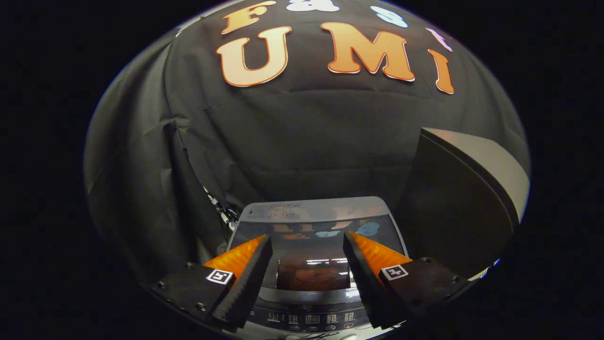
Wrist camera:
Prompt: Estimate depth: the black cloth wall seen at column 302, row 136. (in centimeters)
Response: 57.8

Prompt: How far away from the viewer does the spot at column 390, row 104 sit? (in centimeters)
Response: 47.2

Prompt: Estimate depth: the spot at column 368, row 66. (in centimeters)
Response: 38.7

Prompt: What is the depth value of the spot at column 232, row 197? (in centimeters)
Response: 76.5

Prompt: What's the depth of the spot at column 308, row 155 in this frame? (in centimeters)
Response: 62.1

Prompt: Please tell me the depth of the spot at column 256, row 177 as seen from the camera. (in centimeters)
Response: 70.4

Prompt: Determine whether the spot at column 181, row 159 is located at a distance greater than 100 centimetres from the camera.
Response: No

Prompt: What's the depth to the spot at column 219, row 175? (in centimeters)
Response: 68.2

